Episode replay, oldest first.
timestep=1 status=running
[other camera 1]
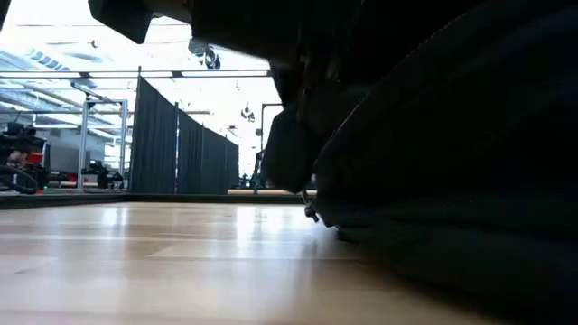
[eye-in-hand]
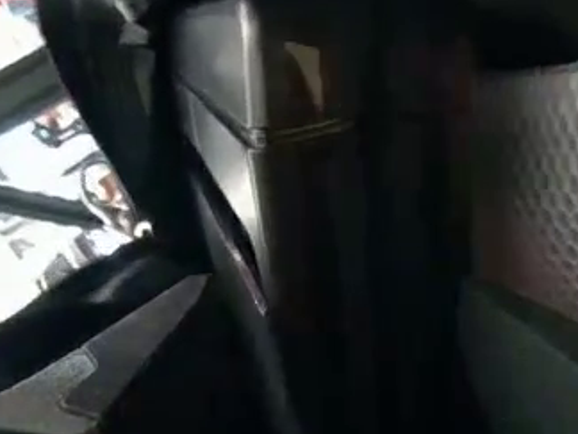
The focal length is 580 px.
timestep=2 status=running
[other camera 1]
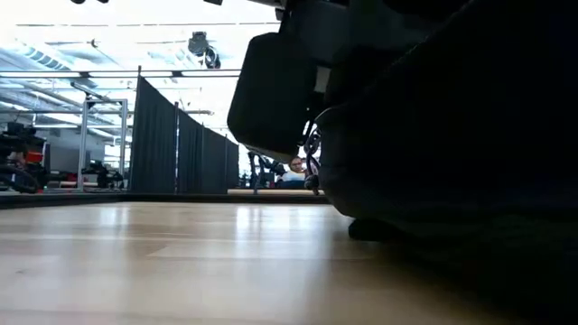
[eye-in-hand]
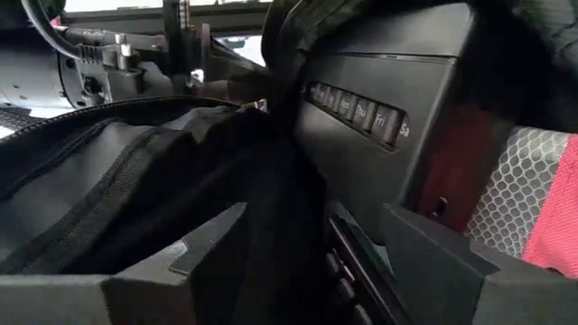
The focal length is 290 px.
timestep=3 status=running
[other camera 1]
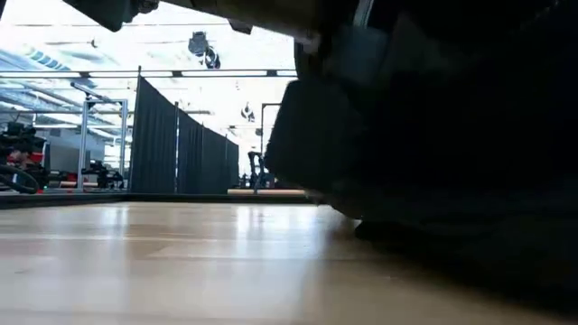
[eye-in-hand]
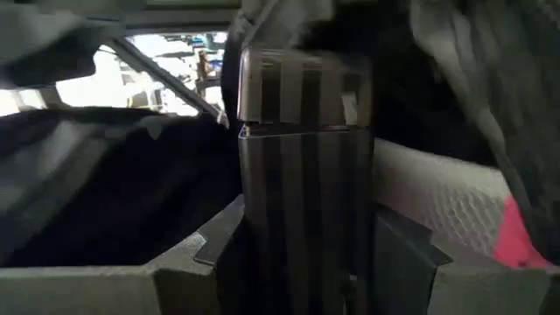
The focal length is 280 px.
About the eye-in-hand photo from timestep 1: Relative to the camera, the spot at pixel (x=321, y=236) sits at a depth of 9.6 cm.
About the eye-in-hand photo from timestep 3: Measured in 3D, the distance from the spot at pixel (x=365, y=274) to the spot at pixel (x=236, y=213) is 4.4 cm.
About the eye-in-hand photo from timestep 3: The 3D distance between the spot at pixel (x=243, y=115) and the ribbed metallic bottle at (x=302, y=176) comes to 2.5 cm.
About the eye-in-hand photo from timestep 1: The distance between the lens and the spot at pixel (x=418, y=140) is 10.0 cm.
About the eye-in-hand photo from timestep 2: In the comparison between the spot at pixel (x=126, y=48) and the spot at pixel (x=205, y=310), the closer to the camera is the spot at pixel (x=205, y=310).
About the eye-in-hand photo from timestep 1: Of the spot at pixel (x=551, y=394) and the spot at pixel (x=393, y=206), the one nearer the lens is the spot at pixel (x=551, y=394).
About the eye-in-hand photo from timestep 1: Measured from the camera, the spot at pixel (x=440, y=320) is 10.9 cm away.
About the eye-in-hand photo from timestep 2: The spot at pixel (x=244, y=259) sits 9.8 cm from the camera.
